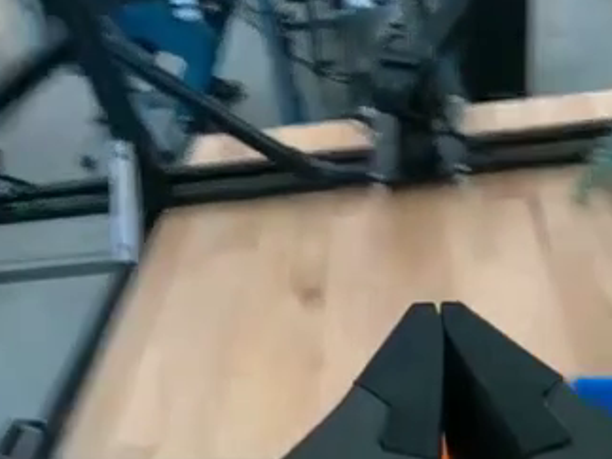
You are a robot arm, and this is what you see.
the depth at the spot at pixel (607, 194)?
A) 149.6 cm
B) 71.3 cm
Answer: B)
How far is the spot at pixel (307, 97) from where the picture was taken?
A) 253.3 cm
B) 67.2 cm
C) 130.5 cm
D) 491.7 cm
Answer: A)
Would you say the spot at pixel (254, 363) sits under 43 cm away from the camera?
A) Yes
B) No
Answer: B)
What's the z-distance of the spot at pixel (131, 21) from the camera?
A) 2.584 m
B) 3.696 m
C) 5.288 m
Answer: A)
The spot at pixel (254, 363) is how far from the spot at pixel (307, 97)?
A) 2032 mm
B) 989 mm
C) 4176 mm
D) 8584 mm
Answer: A)
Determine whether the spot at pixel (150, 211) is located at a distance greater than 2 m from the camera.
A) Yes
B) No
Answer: B)
